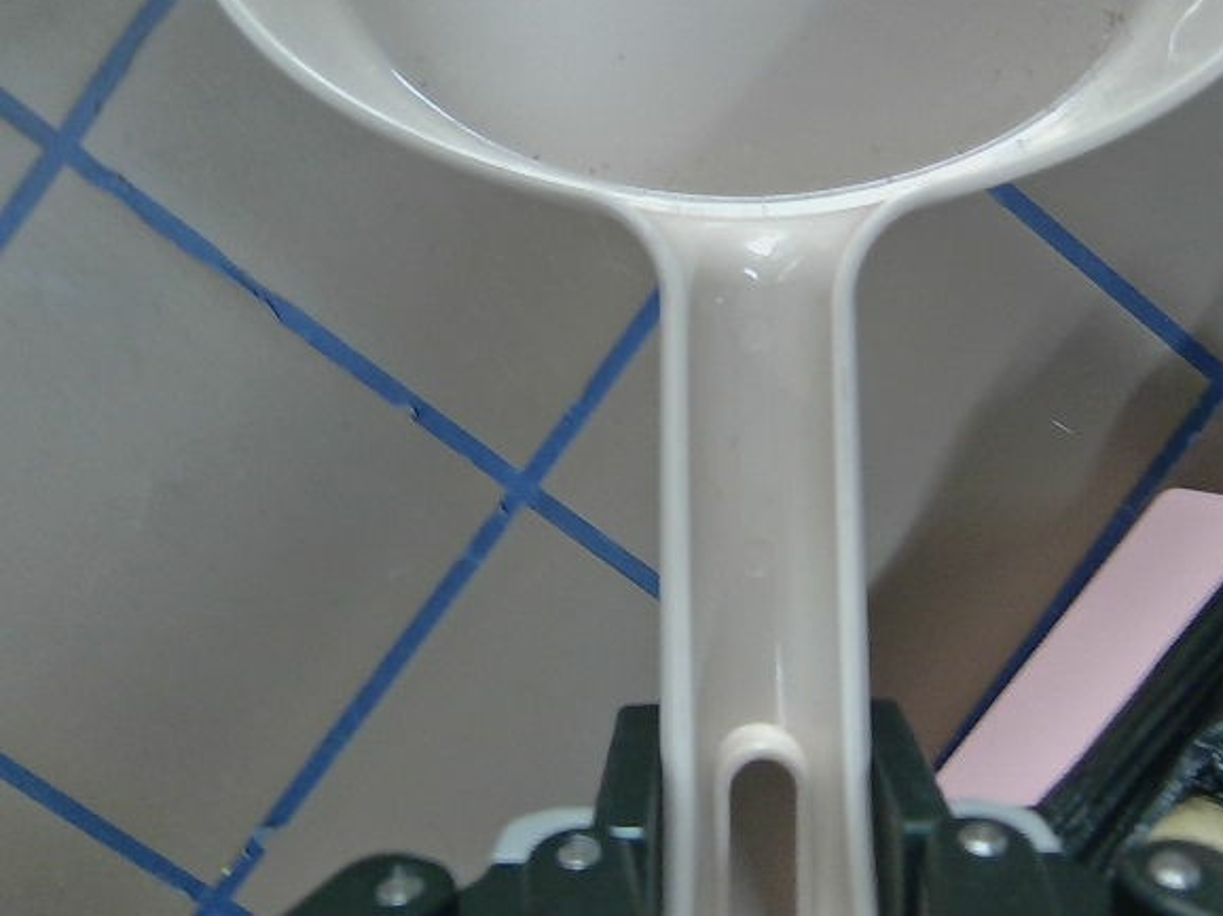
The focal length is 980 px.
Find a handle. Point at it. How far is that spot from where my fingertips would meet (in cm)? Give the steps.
Where the fingertips would meet: pixel (753, 762), depth ≈ 16.0 cm
Handle: pixel (764, 576), depth ≈ 14.0 cm
Ahead = object depth - fingertip depth = 14.0 - 16.0 = -2.0 cm
Right of the fingertips ≈ 0.0 cm
Down from the fingertips ≈ -3.4 cm
Distance = sqrt(ahead^2 + right^2 + down^2) = sqrt((-2.0)^2 + 0.0^2 + (-3.4)^2) = 3.9 cm
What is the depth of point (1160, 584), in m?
0.42
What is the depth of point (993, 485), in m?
0.45
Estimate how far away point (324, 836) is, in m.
0.44
